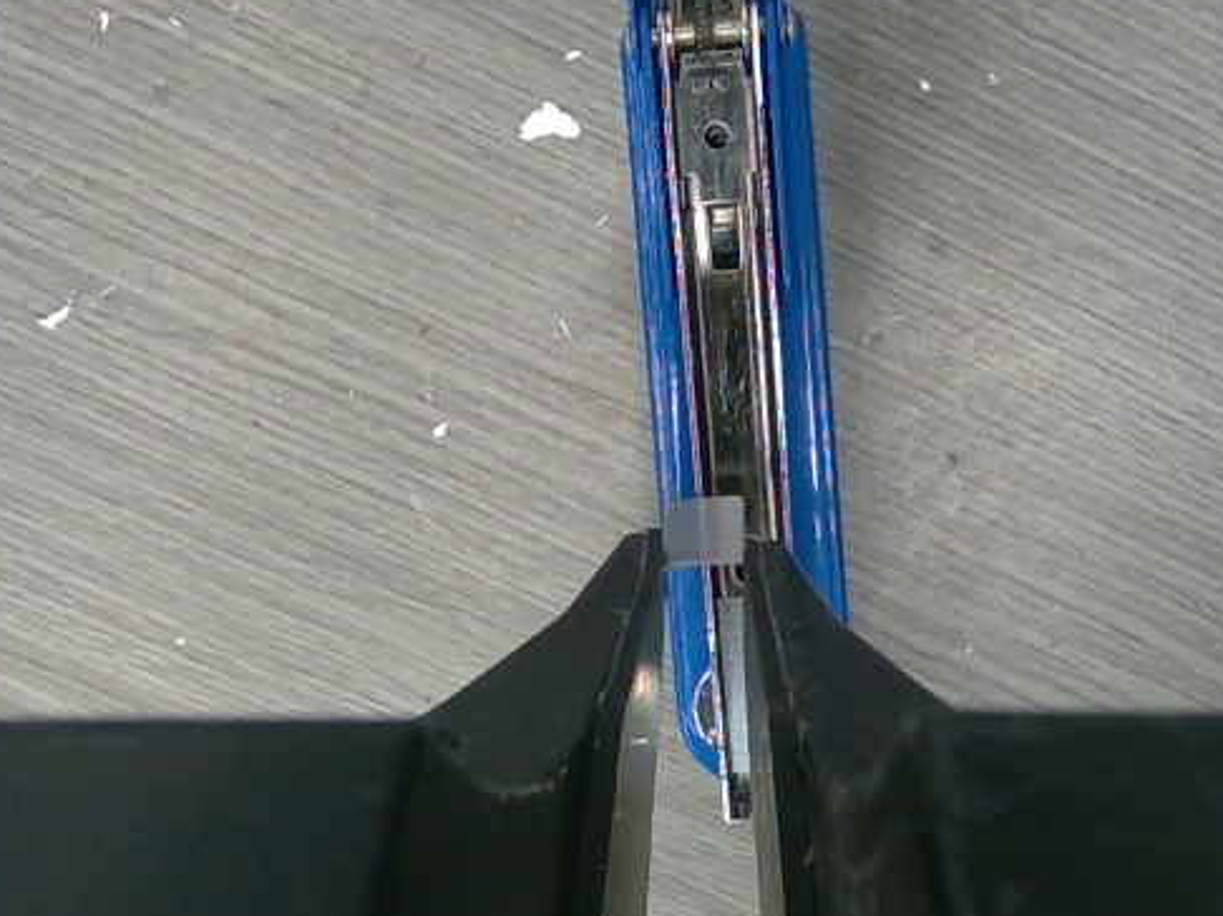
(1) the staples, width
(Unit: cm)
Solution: About 1.2 cm
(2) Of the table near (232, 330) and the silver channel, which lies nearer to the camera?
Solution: The silver channel
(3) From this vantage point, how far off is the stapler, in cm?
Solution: About 15.3 cm
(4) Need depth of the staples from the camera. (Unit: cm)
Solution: About 14.9 cm
